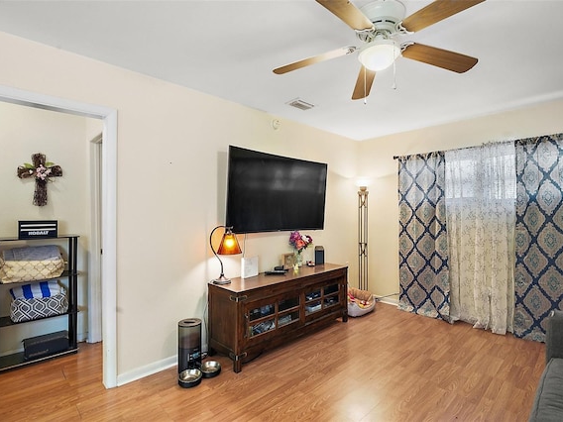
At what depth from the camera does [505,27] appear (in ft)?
6.22

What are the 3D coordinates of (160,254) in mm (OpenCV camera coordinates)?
(-1024, 363, 2623)

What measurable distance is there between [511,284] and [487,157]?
4.67 feet

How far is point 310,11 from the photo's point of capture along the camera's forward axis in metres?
1.74

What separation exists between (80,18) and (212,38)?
0.75 meters

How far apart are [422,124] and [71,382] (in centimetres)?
445

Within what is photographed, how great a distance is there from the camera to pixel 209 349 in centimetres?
285

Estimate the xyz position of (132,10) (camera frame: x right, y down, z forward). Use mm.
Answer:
(-835, -1124, 1741)

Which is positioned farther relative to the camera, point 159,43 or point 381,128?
point 381,128

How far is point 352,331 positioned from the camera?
3447 mm

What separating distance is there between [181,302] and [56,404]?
3.42ft

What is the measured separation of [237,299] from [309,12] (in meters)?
2.09

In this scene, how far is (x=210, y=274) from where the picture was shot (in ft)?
9.75

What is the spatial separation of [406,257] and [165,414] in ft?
10.7

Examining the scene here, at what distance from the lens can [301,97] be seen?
9.94 feet

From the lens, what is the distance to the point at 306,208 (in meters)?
3.73

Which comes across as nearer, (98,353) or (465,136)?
(98,353)

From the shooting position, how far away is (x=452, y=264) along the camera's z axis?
378cm

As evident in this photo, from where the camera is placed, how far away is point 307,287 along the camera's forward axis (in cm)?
322

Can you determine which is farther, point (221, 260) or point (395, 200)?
point (395, 200)

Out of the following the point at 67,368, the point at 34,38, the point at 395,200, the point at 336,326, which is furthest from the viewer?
the point at 395,200

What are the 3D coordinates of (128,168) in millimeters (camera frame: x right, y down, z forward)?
(-1209, -333, 2455)

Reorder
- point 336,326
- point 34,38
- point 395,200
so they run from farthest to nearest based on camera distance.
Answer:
point 395,200 > point 336,326 > point 34,38
